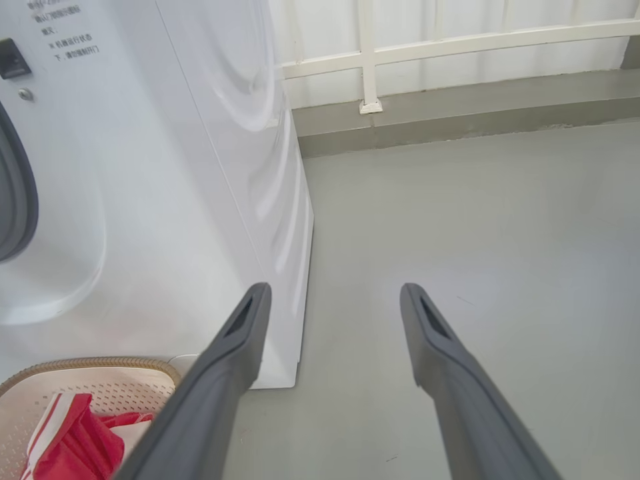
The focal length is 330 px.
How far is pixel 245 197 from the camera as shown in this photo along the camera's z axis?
0.343m

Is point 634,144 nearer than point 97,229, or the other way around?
point 97,229

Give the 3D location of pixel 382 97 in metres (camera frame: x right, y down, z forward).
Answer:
(0.216, -0.496, 1.175)

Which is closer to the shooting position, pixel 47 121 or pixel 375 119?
pixel 47 121

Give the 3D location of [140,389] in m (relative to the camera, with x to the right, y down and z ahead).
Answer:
(-0.245, 0.204, 0.428)

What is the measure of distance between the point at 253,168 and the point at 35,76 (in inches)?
7.88

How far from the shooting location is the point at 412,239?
699 millimetres

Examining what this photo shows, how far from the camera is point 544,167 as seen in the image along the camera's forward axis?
2.683 ft

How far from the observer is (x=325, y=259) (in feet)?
2.269

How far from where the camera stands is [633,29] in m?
0.945

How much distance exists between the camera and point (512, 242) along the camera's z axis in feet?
2.105

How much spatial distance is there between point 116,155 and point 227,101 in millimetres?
129

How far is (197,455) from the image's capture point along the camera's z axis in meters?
0.054

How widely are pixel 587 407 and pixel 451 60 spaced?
106.2 cm

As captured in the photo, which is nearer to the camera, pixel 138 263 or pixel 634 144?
pixel 138 263

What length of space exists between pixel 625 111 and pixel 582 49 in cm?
27.1

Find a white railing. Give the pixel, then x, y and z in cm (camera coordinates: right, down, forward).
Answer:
[465, 41], at (42.6, -58.2, 98.4)

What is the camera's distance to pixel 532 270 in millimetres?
580
